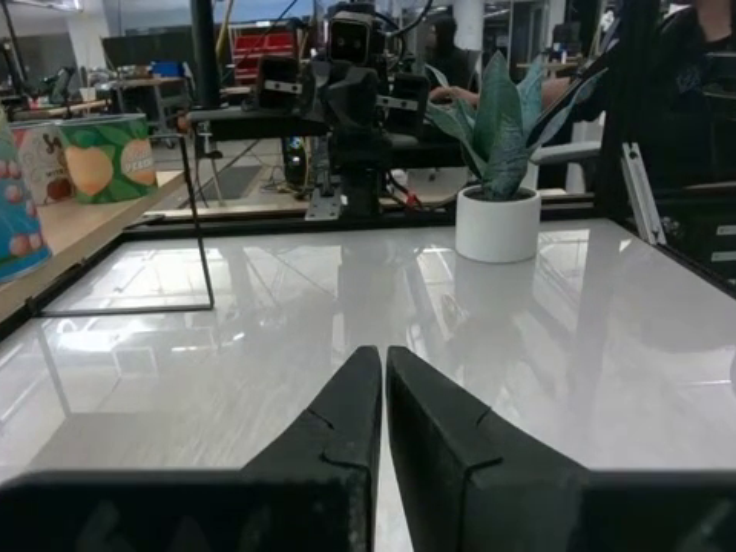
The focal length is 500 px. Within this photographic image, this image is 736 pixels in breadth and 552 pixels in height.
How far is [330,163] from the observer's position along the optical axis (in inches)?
27.76

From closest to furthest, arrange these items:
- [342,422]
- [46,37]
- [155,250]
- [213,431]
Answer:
[342,422] → [213,431] → [155,250] → [46,37]

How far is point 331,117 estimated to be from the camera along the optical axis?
50.5 cm

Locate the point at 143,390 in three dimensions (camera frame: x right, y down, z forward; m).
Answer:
(-0.181, 0.092, 0.388)

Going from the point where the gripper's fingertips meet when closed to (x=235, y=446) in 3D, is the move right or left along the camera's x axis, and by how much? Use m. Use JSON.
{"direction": "left", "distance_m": 0.092}

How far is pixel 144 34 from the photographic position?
4542 mm

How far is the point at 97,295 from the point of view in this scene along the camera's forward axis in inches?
21.93

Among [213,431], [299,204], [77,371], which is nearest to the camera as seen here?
[213,431]

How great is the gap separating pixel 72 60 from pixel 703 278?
17.604ft

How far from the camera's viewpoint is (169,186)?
0.424 metres

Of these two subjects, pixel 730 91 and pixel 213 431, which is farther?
pixel 730 91

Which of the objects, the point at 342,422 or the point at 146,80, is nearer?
the point at 342,422

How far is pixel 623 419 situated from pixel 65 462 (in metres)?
0.375

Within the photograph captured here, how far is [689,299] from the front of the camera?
49.9 cm

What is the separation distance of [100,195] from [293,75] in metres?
0.272

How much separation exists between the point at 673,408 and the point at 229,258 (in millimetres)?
506

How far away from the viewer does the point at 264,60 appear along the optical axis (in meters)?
0.536

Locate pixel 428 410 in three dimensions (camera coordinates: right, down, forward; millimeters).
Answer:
(9, 20, 75)

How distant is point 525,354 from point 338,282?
226 mm

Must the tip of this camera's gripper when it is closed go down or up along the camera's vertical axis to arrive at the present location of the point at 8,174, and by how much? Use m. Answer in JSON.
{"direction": "up", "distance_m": 0.068}

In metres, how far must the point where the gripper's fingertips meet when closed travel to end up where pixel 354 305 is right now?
0.403

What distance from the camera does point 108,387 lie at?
0.393 m

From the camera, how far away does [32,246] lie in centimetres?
23.6

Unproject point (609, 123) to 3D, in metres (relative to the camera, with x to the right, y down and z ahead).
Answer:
(0.324, -0.206, 0.689)

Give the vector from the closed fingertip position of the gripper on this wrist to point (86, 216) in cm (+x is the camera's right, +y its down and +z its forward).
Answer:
(-19.8, -6.1, 22.1)

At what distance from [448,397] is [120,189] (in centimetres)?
35.2

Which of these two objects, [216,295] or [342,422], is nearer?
[342,422]
